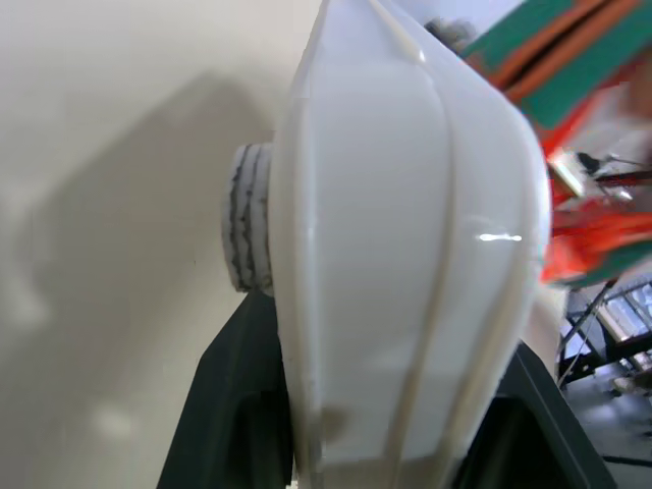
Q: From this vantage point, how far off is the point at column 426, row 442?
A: ~0.059 meters
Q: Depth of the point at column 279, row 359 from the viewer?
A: ~0.061 meters
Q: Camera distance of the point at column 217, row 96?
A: ~0.230 meters
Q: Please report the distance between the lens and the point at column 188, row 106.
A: ~0.213 meters
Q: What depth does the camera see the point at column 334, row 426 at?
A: ~0.058 meters
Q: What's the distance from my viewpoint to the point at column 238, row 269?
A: ~0.061 meters
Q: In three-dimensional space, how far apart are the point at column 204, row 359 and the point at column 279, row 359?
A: ~0.014 meters
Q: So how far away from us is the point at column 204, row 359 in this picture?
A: ~0.067 meters
